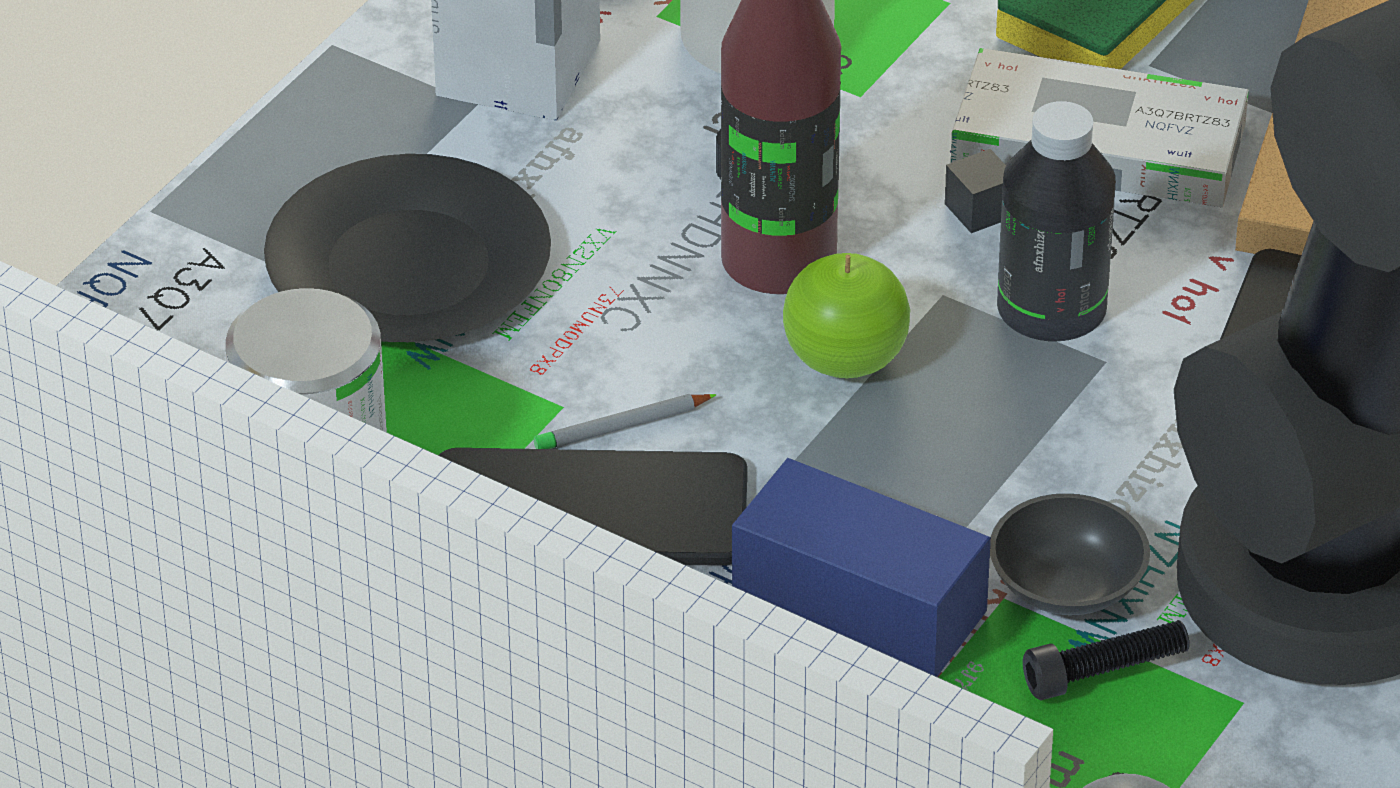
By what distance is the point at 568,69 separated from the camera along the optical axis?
2.693 m

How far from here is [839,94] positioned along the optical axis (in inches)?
99.68

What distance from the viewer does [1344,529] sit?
7.626 feet

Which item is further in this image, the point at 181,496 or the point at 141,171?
the point at 141,171

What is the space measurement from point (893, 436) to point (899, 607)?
0.165 meters

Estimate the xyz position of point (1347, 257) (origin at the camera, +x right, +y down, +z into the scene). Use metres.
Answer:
(0.285, -0.060, 2.224)

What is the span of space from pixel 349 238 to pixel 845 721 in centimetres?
88.9

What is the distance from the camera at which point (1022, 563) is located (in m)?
2.439

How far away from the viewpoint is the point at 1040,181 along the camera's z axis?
250.6 cm

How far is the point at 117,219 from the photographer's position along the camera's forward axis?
4.023 m

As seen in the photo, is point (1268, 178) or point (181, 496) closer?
point (181, 496)

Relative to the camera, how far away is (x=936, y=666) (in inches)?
93.84

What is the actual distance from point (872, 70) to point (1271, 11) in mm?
225

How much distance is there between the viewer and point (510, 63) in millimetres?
2676

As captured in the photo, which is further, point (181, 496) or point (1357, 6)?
point (1357, 6)

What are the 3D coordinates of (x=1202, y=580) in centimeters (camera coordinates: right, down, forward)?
(23.8, 8.8, 239.2)

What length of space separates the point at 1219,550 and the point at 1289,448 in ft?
0.398
